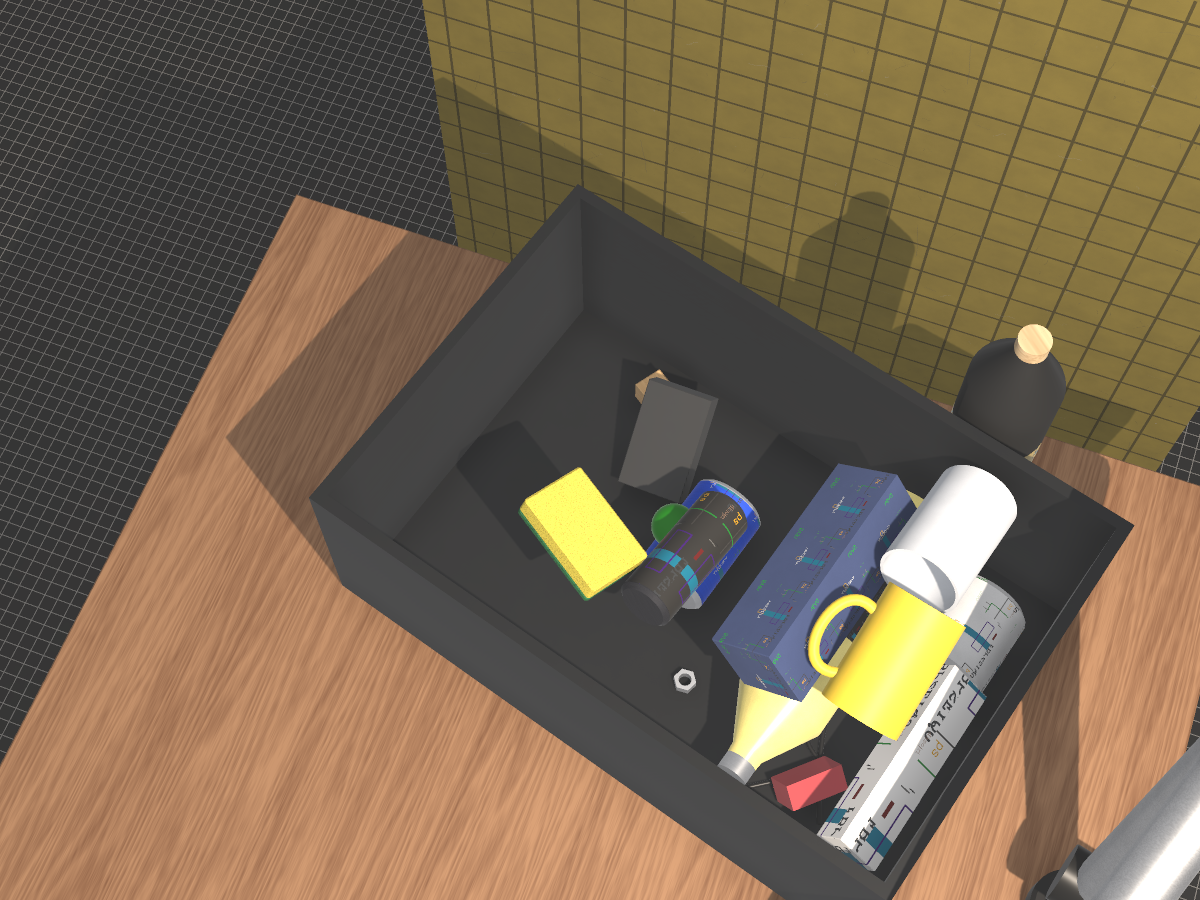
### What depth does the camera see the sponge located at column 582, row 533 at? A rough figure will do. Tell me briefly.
Maybe 1.6m.

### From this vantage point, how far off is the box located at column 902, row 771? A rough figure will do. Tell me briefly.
Somewhere near 1.6m.

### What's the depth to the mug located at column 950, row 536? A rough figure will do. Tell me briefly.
Around 1.6m.

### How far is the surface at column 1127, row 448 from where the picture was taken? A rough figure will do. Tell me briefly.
Approximately 2.6m.

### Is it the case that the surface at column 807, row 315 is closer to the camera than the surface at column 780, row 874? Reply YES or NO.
NO.

